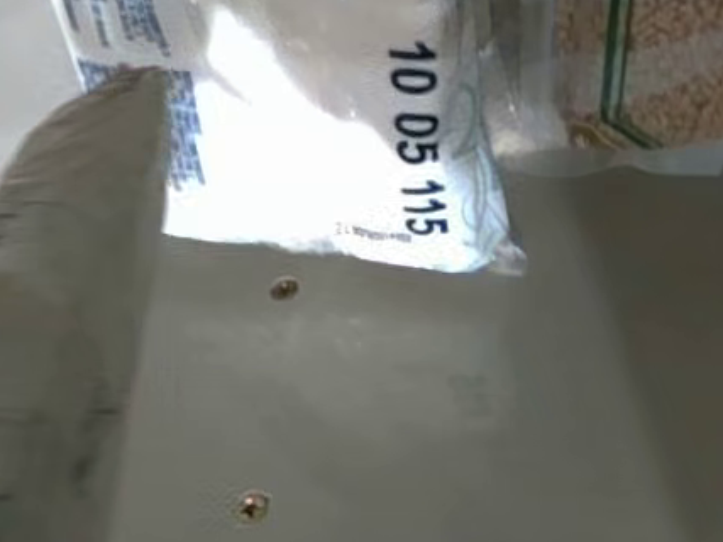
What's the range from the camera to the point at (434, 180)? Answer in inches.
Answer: 9.5 in
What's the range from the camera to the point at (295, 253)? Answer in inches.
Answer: 11.8 in
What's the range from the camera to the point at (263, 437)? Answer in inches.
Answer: 10.6 in
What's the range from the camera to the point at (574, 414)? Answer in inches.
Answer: 10.2 in
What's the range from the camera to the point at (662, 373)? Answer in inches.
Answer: 10.3 in
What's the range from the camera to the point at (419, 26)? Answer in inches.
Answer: 8.4 in
